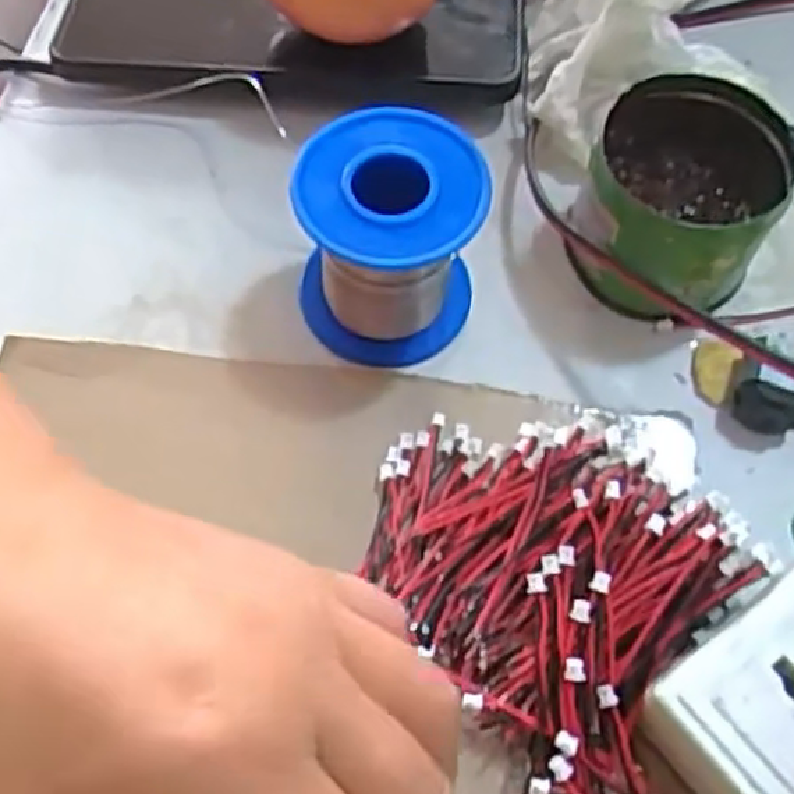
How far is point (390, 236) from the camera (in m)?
0.28
